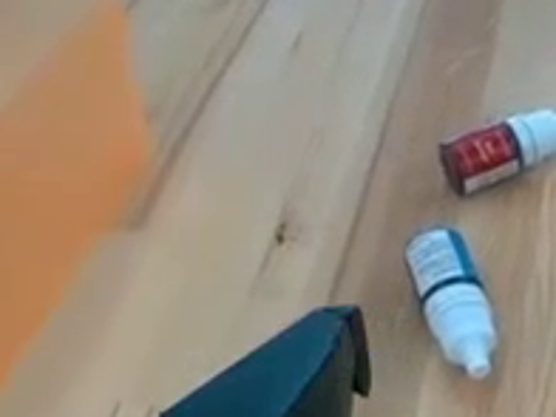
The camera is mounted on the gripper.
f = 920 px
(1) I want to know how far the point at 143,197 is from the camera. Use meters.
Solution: 0.343 m.
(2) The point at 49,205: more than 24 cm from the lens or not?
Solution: Yes.
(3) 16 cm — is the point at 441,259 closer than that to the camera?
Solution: No.
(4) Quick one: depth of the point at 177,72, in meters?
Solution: 0.402 m.
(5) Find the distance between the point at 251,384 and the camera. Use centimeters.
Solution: 8.5 cm.
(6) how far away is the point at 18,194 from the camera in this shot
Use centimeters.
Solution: 29.0 cm.
